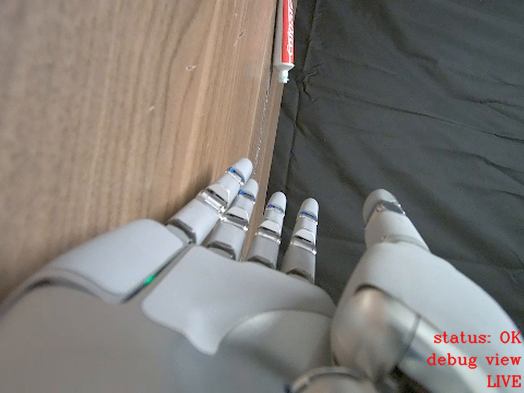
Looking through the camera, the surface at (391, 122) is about 55 cm away.
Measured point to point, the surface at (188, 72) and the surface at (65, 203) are 8 cm apart.
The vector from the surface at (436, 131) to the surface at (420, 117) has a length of 5 cm.
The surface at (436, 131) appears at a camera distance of 55 cm.
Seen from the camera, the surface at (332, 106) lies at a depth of 56 cm.
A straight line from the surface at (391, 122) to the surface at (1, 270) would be 64 cm long.
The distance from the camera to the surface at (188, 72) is 12 cm.
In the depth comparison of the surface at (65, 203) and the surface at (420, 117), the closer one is the surface at (65, 203).
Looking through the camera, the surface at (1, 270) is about 5 cm away.
